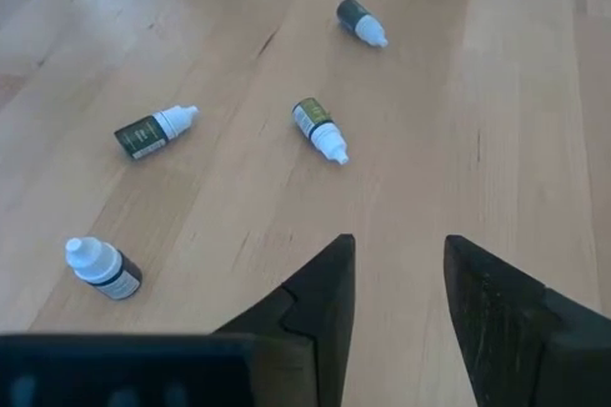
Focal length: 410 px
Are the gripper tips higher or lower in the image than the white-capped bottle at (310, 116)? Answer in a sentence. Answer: The gripper tips are lower in the image.
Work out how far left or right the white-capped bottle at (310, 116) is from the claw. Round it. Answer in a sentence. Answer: The lateral move that lines the hand up with the white-capped bottle at (310, 116) is 4 centimetres to the left.
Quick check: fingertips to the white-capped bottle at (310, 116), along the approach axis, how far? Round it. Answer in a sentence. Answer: The approach-axis offset between the TCP and the white-capped bottle at (310, 116) is 15 centimetres.
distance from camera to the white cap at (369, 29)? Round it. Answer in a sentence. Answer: The estimated depth of the white cap at (369, 29) from the camera is 30 centimetres.
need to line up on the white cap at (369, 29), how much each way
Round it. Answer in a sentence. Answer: Lining up the fingers on the white cap at (369, 29) means moving them 0 centimetres to the left and 7 centimetres up.
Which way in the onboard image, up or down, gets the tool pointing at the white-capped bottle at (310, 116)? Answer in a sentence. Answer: The gripper, to aim squarely at the white-capped bottle at (310, 116), must move in the image up.
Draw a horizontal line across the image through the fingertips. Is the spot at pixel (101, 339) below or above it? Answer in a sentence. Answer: The spot at pixel (101, 339) appears below the fingertips in the image.
